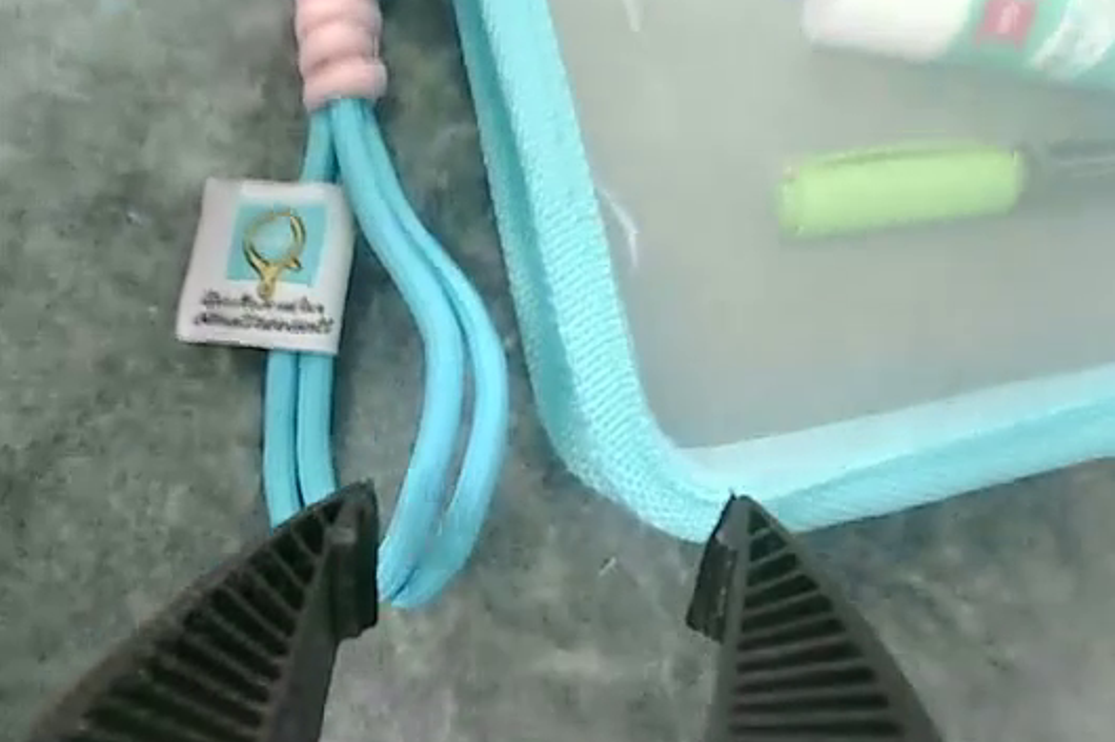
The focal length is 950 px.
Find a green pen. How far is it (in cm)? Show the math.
Location: (911, 183)
Edges: (942, 144), (952, 219)
Size in pixels = √((952 - 942)² + (219 - 144)²) = 76 px
Physical size ≈ 1.5 cm
Depth = focal length × physical size / size in pixels = 950 × 1.5 / 76 = 18.8 cm
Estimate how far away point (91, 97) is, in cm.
17.8
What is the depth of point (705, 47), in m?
0.182
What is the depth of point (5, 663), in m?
0.166
